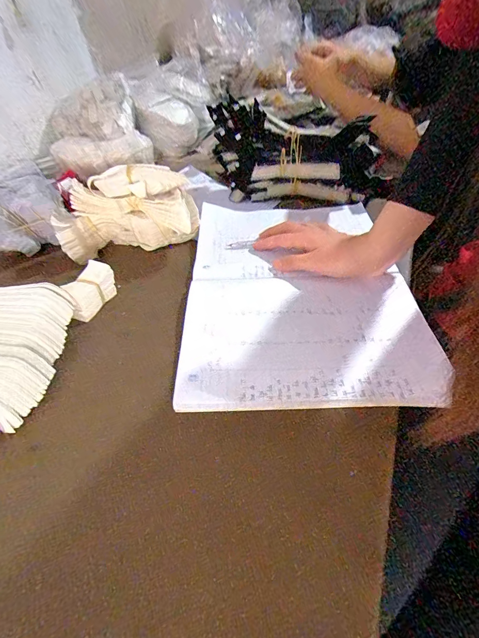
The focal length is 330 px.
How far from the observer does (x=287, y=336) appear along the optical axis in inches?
13.22

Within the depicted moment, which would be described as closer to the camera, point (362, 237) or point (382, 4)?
point (362, 237)

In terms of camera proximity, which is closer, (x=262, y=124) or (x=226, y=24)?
(x=262, y=124)

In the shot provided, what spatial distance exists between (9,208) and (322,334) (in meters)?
0.44

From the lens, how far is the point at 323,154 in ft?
1.63

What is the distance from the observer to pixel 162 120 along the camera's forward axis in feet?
2.09

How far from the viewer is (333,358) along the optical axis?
0.31 metres

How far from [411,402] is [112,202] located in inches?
16.40

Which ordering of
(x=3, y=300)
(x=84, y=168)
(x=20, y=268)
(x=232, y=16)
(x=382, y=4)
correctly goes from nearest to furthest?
(x=3, y=300), (x=20, y=268), (x=84, y=168), (x=232, y=16), (x=382, y=4)

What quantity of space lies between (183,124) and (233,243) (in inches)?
14.08

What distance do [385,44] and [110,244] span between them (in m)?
1.15

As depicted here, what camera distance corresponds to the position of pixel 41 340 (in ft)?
1.05

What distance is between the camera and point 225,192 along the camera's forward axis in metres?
0.59

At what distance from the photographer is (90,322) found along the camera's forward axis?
375 millimetres

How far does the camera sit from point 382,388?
28.9 centimetres

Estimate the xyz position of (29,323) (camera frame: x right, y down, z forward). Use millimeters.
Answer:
(-207, 4, 322)

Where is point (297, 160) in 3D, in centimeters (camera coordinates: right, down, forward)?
(9.0, -24.6, 50.6)

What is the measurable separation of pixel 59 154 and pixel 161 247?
0.29 meters

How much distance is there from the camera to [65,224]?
431 mm

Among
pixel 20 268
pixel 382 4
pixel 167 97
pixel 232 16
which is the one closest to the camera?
pixel 20 268

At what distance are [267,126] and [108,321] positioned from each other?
1.244 ft

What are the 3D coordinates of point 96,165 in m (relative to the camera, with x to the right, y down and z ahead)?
(-0.253, -0.272, 0.579)

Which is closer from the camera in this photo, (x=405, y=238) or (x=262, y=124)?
(x=405, y=238)
